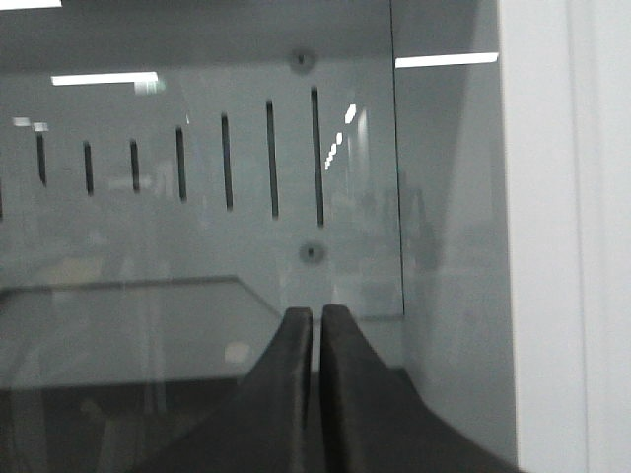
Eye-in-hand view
straight-line distance point 310,424 to point 369,373 (millimeters):
137
depth to point 359,425 (millimeters):
69
point 357,424 range from camera (millimeters):
69
